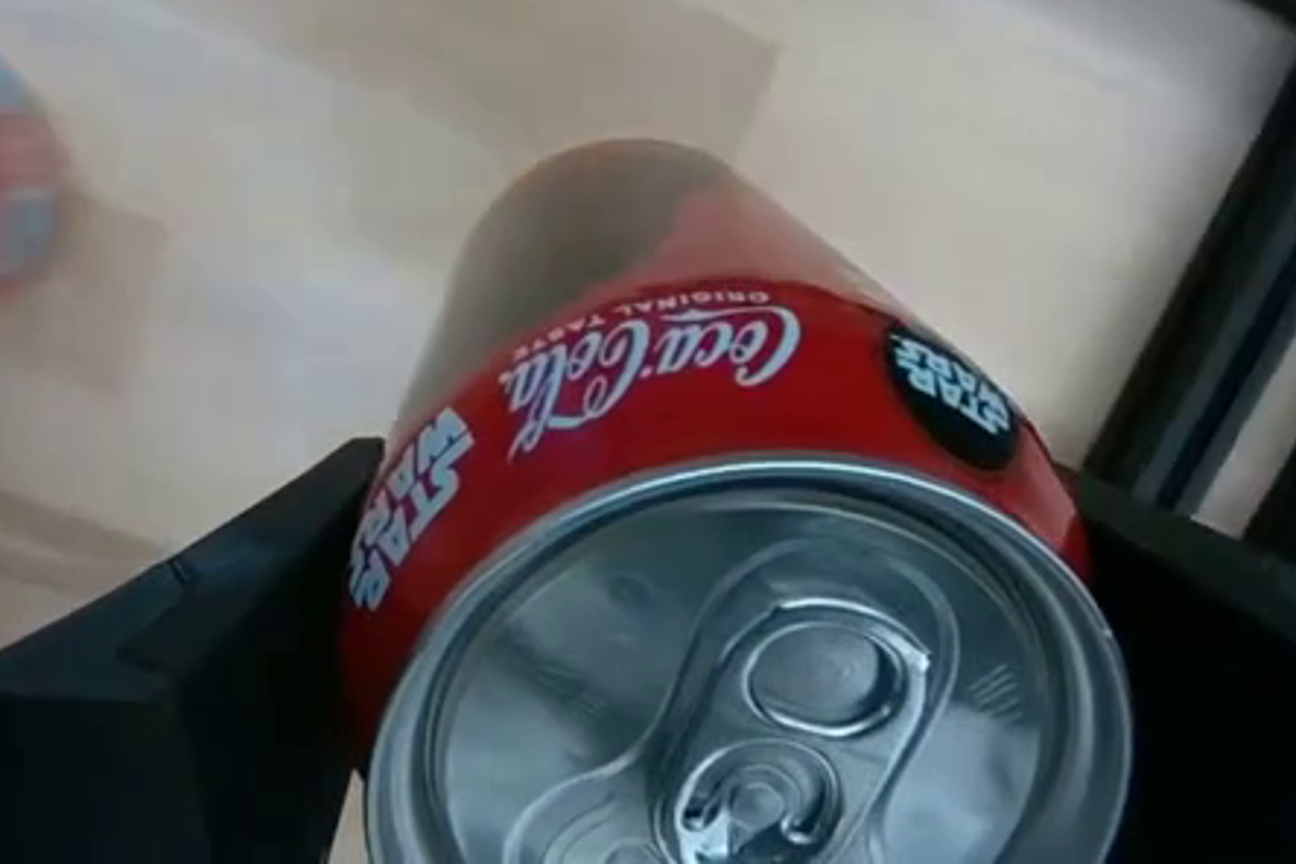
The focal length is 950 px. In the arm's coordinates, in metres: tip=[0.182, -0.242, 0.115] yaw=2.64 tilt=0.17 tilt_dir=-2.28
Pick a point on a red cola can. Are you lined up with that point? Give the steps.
Red cola can: at (725, 634)
Where the gripper would land: (717, 494)
Gap right in the picture ≈ -0.005 m
Gap up in the picture ≈ 0.005 m (measured parallel to the ground, though from here the point appears below the landing spot)
Picture right, in the arm's axes = (cos(yaw), sin(yaw)) = (cos(2.64), sin(2.64)) = (-0.877, 0.481)
Picture up, in the arm's axes = (-sin(yaw), cos(yaw)) = (-0.481, -0.877)
Move = gap right × picture right + gap up × picture up = -0.005 × (-0.877, 0.481) + 0.005 × (-0.481, -0.877) = (0.002, -0.007) m
Target = tip + move = (0.182, -0.242) + (0.002, -0.007) = (0.184, -0.249) m
Distance to move = √(0.002² + (-0.007)²) = 0.007 m
Lined up (within 0.02 m)? 0.007 < 0.02, so yes
